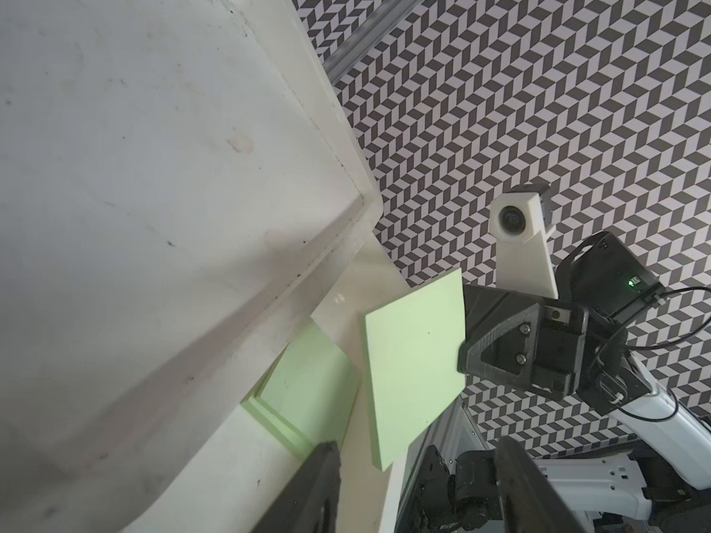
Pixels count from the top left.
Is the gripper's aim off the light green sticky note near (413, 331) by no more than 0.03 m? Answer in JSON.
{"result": true}

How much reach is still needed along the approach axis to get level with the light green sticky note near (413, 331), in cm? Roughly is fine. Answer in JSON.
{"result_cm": 7}

